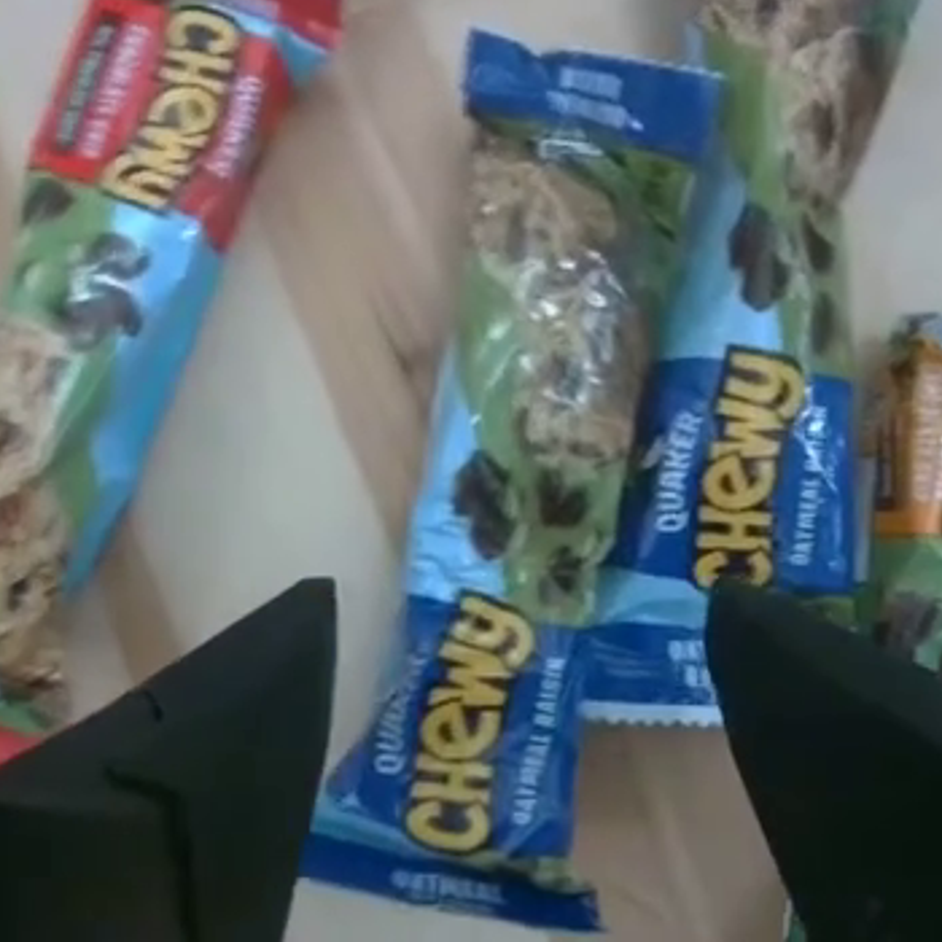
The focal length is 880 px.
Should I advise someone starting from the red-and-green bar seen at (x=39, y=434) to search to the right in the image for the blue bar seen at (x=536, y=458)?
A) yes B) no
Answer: A
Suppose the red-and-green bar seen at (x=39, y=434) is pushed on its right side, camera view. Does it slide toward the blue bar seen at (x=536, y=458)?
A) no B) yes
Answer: A
